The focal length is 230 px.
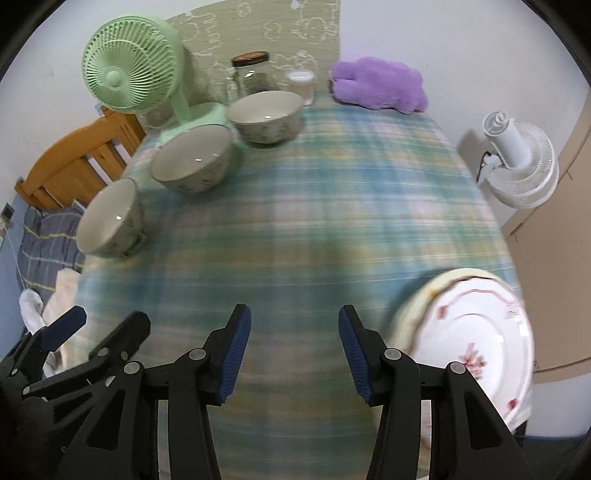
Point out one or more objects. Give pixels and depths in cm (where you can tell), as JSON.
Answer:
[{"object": "glass jar", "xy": [253, 72]}, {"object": "purple plush", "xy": [379, 89], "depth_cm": 36.0}, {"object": "white fan", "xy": [517, 163]}, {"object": "small white jar", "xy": [302, 85], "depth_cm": 37.4}]

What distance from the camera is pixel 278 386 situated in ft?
0.636

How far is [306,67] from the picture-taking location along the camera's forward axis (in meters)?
0.396

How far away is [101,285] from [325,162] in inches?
15.77

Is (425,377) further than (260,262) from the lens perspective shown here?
No

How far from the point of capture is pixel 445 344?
17.1cm

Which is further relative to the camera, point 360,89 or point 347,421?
point 360,89

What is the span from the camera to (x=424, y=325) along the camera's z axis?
6.32 inches

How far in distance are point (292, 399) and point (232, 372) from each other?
0.148 metres

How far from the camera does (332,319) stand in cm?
22.1

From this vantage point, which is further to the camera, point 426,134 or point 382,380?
point 426,134

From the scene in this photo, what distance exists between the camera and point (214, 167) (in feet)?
0.846

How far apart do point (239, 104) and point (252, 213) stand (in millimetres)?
213

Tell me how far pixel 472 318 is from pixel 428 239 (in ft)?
0.385

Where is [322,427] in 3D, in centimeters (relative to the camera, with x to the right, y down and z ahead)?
(2.8, 16.8, 17.1)

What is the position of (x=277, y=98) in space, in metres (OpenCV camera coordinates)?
(-0.029, -0.273, 0.334)

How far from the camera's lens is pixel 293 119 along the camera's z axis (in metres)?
0.297

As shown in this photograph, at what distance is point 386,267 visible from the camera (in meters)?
0.243
